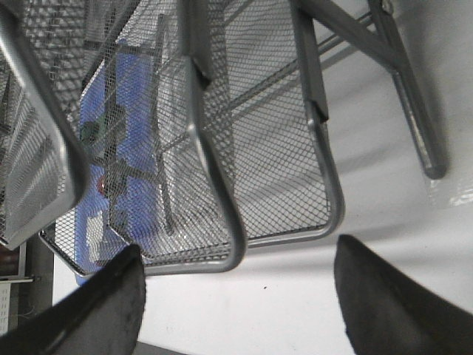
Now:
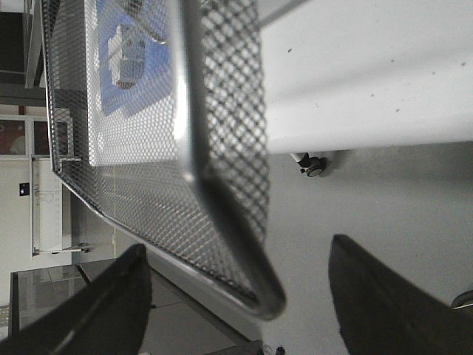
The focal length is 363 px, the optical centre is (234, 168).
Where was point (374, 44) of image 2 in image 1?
[328, 310]
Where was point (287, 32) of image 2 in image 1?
[255, 270]
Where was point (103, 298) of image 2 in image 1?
on the gripper
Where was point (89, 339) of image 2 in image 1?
on the gripper
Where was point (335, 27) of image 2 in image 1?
[295, 283]
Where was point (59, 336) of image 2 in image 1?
on the gripper
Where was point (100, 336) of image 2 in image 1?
on the gripper
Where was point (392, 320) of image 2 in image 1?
on the gripper
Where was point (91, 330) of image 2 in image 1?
on the gripper
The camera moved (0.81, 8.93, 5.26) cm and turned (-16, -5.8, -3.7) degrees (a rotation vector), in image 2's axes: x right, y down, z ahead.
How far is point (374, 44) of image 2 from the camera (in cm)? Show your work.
Same point in image 1: (328, 310)
Lens distortion: small
With the camera's turn undone = (328, 310) rotated by (16, 5.8, 3.7) degrees = (355, 211)
Parallax in y = 211 - 44 = 167 px
Pixels from centre = 211 - 168 = 43 px
Depth = (focal length * move down - pixels from centre * move ahead) / parallax = (363 * 8.93 - 43 * 5.26) / 167 = (3241.59 - 226.18) / 167 = 3015.41 / 167 = 18.1 cm
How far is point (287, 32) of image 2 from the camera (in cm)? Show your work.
Same point in image 1: (255, 270)
Lens distortion: small
With the camera's turn undone = (255, 270) rotated by (16, 5.8, 3.7) degrees = (288, 169)
Parallax in y = 169 - 32 = 137 px
Pixels from centre = 169 - 168 = 1 px
Depth = (focal length * move down - pixels from centre * move ahead) / parallax = (363 * 8.93 - 1 * 5.26) / 137 = (3241.59 - 5.26) / 137 = 3236.33 / 137 = 23.6 cm
